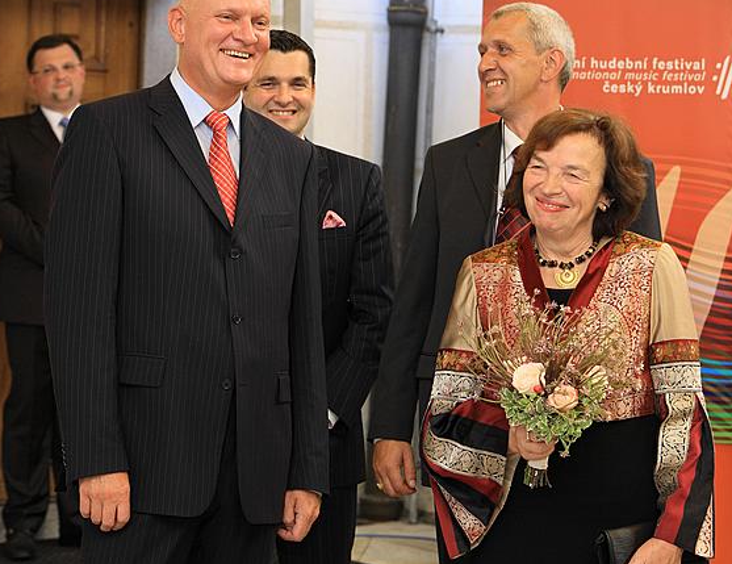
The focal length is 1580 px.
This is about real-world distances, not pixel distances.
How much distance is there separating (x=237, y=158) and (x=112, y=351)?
1.58 feet

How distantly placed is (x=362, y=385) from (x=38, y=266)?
2690 mm

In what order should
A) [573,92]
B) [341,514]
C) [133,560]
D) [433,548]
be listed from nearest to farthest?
[133,560] → [341,514] → [573,92] → [433,548]

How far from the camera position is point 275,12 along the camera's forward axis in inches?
260

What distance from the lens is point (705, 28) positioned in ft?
16.9

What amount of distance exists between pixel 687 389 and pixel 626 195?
0.42 m

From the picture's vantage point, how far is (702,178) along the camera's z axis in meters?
5.17

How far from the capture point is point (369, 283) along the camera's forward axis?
3.62 metres

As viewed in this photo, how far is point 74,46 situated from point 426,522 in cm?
255

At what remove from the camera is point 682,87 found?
204 inches

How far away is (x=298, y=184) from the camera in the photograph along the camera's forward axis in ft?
10.5

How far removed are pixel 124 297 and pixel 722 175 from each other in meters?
2.76

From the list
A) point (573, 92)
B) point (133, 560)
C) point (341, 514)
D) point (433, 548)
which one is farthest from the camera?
point (433, 548)

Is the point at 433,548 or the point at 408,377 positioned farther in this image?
the point at 433,548

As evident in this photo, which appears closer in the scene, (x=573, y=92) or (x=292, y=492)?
(x=292, y=492)

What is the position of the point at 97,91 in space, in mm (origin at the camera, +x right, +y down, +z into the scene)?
(-1132, -805, 6661)

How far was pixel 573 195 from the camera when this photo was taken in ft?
10.3

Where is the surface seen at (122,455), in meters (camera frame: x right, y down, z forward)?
(-0.45, 0.32, 2.91)

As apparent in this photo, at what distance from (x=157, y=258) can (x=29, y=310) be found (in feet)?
10.3

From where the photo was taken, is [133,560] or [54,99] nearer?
[133,560]

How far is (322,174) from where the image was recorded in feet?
11.8

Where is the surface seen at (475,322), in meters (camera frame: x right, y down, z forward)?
(0.22, 0.08, 3.17)

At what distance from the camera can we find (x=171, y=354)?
116 inches
